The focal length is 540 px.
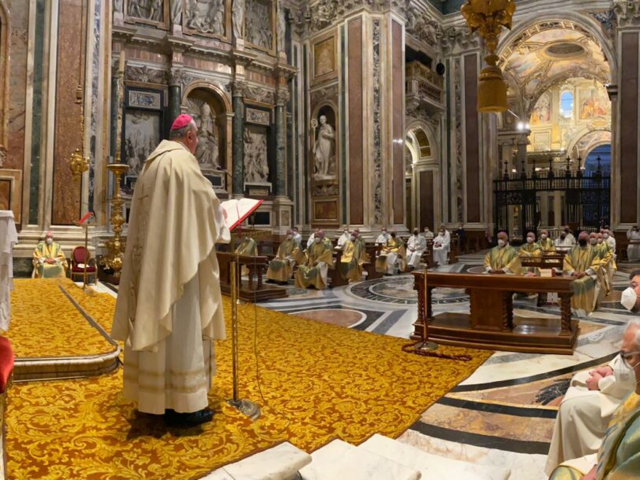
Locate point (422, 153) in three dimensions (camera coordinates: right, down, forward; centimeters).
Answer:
(394, -334, 2034)

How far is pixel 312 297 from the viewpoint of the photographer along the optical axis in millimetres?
9583

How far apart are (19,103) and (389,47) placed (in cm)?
926

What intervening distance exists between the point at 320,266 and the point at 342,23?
8113 mm

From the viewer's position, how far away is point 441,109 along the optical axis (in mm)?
19438

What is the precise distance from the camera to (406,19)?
52.7 ft

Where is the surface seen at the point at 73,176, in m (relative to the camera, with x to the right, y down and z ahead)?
(-4.35, -1.13, 9.87)

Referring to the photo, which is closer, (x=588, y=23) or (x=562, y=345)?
(x=562, y=345)

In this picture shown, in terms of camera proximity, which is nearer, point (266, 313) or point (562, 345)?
point (562, 345)

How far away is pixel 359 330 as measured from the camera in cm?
657

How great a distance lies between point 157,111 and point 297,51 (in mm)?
5176

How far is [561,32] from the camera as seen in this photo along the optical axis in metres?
21.5

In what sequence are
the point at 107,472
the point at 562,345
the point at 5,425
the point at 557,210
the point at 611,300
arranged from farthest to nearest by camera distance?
the point at 557,210, the point at 611,300, the point at 562,345, the point at 5,425, the point at 107,472

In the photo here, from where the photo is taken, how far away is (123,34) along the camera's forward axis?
1337 cm

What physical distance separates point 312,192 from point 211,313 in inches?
554

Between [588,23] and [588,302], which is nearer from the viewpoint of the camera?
[588,302]

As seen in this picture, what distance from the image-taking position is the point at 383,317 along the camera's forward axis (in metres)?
7.45

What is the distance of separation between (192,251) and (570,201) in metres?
21.0

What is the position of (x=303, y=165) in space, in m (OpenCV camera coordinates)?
(-0.49, -2.32, 16.79)

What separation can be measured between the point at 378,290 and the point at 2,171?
6977 mm

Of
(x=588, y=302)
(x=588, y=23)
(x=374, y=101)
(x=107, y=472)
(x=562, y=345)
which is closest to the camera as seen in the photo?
(x=107, y=472)

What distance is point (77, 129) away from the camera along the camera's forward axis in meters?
10.1

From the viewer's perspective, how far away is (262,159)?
52.2ft
